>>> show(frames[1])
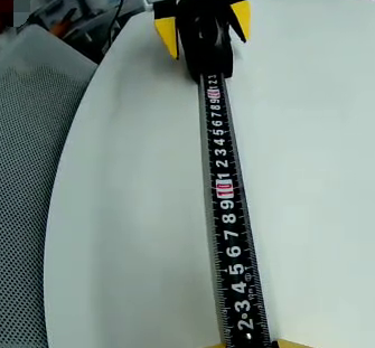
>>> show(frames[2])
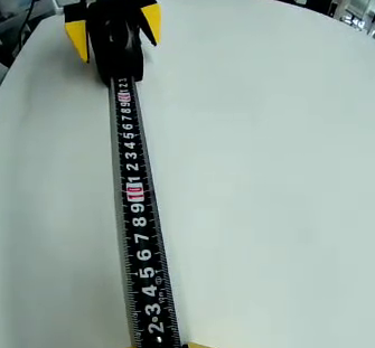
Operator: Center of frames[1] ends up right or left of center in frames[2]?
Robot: left
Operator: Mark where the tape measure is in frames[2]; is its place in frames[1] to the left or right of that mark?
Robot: right
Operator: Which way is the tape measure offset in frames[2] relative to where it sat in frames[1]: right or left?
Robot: left
